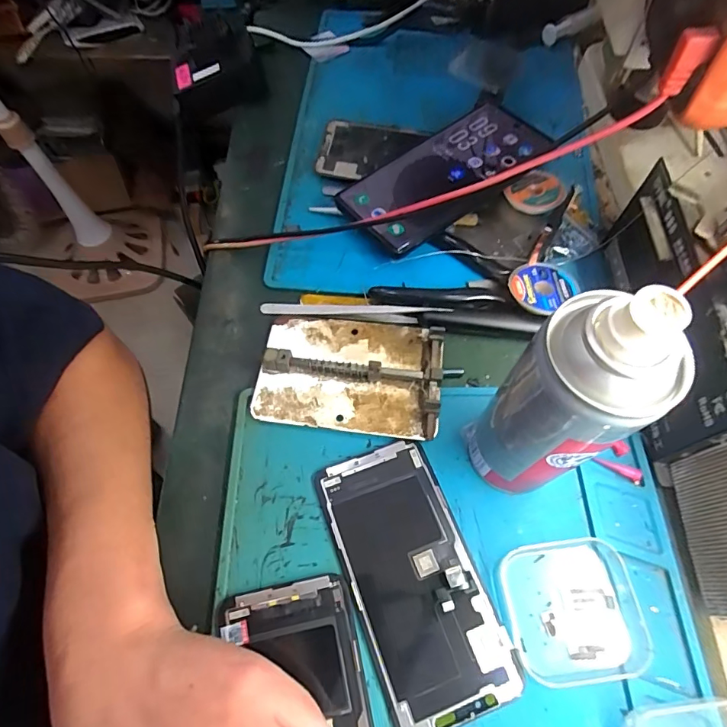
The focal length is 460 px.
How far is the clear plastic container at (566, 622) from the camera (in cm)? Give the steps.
Opposite edges: (561, 540), (594, 684)
Actual size ≈ 7.6 cm
Apparent size = √((594 - 561)² + (684 - 540)²) = 148 px
Distance = focal length · actual size / apparent size = 460 · 7.6 / 148 = 23.6 cm
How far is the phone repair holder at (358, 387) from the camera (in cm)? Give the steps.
Opposite edges: (260, 365), (441, 387)
Actual size ≈ 11.6 cm
Apparent size = √((441 - 260)² + (387 - 365)²) = 182 px
Distance = focal length · actual size / apparent size = 460 · 11.6 / 182 = 29.3 cm
